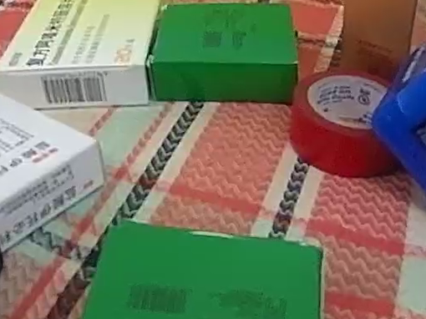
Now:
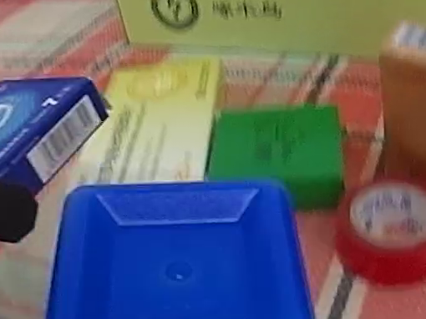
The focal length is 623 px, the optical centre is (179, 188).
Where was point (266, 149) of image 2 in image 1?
[216, 37]
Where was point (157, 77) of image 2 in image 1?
out of view
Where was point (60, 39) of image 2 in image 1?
out of view
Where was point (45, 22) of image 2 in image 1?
out of view
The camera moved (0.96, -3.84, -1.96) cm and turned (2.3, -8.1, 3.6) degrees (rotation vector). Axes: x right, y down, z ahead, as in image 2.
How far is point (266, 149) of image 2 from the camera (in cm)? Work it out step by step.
Match in image 1: (216, 37)
Lens distortion: small
With the camera's turn undone = (216, 37) rotated by (-2.3, 8.1, -3.6) degrees = (296, 56)
Shift in y = 56 - 149 = -93 px
Pixels from centre = 56 - 188 = -132 px
Depth = (focal length * move down - pixels from centre * move ahead) / shift = (623 * (-3.84) - (-132) * (-1.96)) / (-93) = (-2392.32 - 258.72) / (-93) = -2651.04 / (-93) = 28.5 cm
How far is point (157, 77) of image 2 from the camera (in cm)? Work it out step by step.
Match in image 1: out of view, so can't triangulate
Estimated depth ≈ 35.2 cm
